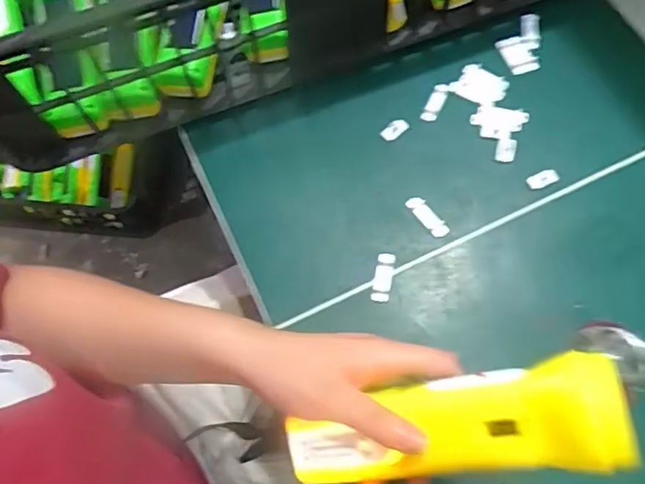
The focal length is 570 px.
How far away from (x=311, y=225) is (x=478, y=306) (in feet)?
0.461

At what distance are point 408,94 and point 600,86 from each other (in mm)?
161

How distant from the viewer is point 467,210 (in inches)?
17.44

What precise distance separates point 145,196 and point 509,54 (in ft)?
2.818

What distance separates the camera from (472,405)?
26.5 cm

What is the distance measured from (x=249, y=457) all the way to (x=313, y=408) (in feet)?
1.038

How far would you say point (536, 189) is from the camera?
1.470ft

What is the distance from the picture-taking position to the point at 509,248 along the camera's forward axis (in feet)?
1.423

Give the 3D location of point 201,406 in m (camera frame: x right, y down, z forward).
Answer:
(-0.107, 0.145, 0.500)

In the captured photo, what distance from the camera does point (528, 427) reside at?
0.257 m

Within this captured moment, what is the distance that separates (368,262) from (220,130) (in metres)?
0.168

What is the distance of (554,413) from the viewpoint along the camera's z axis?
0.828ft

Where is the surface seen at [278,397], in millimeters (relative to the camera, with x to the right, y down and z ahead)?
(-23, 81, 296)

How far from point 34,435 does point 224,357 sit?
0.321 ft

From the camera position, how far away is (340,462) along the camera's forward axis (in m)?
0.291

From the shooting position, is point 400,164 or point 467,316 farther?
point 400,164

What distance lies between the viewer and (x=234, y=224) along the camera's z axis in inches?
17.58

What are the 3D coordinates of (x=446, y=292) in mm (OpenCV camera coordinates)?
(93, 38, 425)

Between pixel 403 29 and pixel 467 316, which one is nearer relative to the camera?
pixel 467 316

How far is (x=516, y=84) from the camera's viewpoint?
1.586 ft
